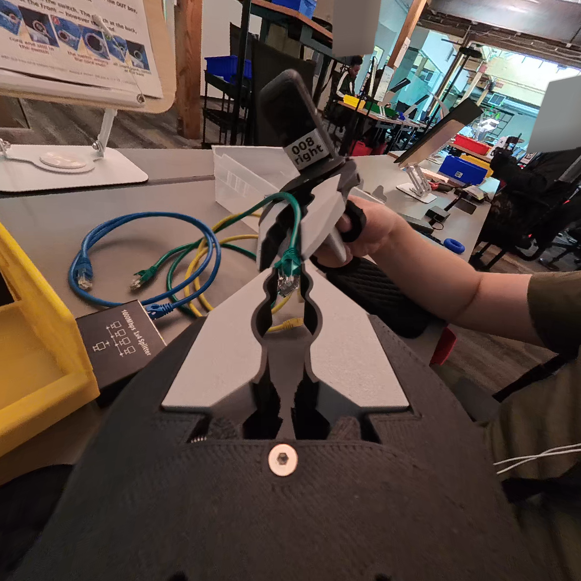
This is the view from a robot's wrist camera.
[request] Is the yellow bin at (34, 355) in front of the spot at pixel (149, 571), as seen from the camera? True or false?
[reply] false
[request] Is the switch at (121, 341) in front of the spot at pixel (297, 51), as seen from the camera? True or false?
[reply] true
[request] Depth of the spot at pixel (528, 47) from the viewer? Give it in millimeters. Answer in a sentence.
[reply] Seen from the camera, the spot at pixel (528, 47) lies at a depth of 4438 millimeters.
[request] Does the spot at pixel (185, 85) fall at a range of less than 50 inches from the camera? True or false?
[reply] false
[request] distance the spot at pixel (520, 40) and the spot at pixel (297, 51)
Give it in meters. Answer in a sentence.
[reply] Between the spot at pixel (520, 40) and the spot at pixel (297, 51), the distance is 5.023 meters.
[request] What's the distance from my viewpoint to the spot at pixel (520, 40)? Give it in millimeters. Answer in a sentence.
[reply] From where the picture was taken, the spot at pixel (520, 40) is about 4442 millimeters away.
